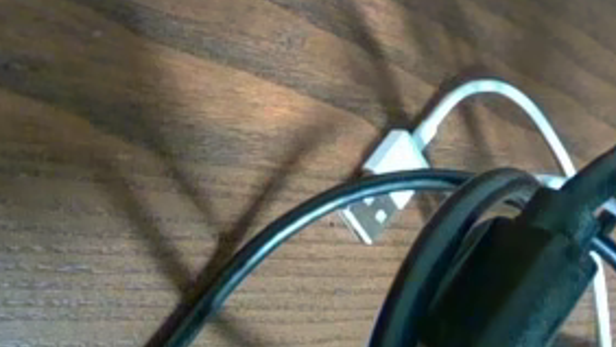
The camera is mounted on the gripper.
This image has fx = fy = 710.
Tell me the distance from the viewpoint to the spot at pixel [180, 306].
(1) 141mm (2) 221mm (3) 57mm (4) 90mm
(1)
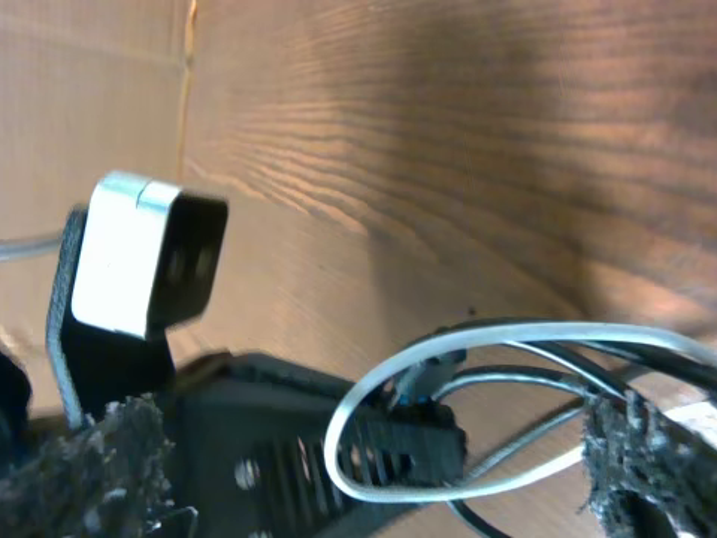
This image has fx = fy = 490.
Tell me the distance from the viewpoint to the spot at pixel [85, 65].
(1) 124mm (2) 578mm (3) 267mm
(2)
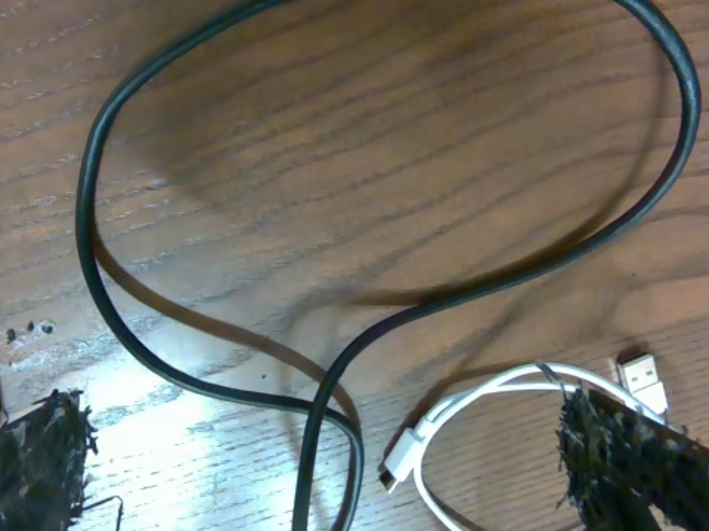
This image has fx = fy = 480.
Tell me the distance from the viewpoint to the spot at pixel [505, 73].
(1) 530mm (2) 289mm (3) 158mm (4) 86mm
(3)
